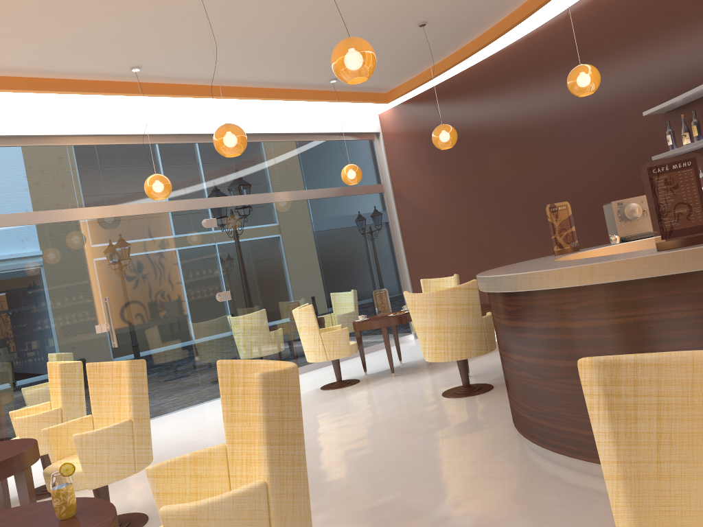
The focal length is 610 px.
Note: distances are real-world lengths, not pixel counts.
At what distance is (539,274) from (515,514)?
1178 millimetres

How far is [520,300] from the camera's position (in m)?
3.41

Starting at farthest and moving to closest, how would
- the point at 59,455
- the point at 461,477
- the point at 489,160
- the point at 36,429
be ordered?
the point at 489,160, the point at 36,429, the point at 59,455, the point at 461,477

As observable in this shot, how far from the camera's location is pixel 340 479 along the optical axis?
3.87 m

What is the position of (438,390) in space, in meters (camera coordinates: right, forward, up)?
(0.84, 5.88, -1.23)

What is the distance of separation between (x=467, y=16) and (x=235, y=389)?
609 cm

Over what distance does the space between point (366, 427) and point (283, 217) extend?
14.8 ft

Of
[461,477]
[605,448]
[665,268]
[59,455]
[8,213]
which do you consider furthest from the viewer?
[8,213]

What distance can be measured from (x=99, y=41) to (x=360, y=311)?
5284mm

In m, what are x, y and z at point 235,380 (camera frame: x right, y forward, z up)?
(-0.48, 2.54, -0.49)

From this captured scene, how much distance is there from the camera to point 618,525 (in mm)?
1167

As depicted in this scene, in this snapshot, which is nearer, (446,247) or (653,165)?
(653,165)

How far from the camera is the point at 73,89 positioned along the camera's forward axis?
679 cm

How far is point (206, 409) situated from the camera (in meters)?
7.35

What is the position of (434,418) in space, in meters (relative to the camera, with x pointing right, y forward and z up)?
(0.66, 4.89, -1.25)

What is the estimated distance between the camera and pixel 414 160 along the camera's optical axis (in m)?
9.68

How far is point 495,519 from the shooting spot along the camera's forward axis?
288 centimetres

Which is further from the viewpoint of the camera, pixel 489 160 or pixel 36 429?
pixel 489 160

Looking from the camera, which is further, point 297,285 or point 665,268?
point 297,285

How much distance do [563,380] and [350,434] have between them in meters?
2.20

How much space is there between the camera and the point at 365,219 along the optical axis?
9.82 meters

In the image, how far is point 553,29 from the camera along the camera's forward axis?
7.25 metres

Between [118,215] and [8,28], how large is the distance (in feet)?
8.26
